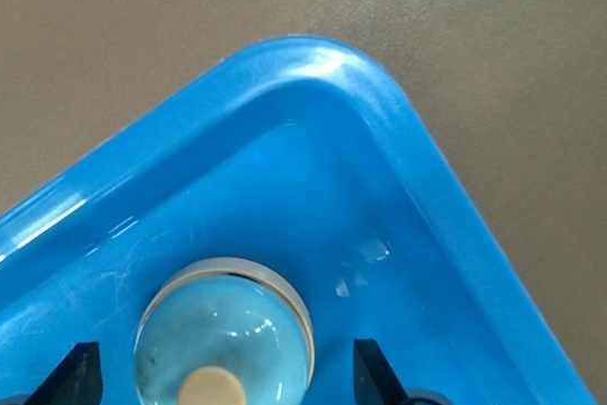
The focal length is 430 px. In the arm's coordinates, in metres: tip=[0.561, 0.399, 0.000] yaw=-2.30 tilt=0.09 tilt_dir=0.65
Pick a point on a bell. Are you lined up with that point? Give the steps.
Bell: at (225, 355)
Spot straight below the gripper: (226, 348)
Offset right in the image ≈ 0.006 m
Offset up in the image ≈ 0.015 m
Image right, in the arm's axes = (cos(yaw), sin(yaw)) = (cos(-2.30), sin(-2.30)) = (-0.666, -0.746)
Image up, in the arm's axes = (-sin(yaw), cos(yaw)) = (0.746, -0.666)
Move = offset right * image right + offset up * image up = 0.006 * (-0.666, -0.746) + 0.015 * (0.746, -0.666) = (0.007, -0.014) m
Target = tip + move = (0.561, 0.399) + (0.007, -0.014) = (0.568, 0.385) m
Distance to move = sqrt(0.007^2 + (-0.014)^2) = 0.016 m
Lined up (within 0.02 m)? 0.016 < 0.02, so yes
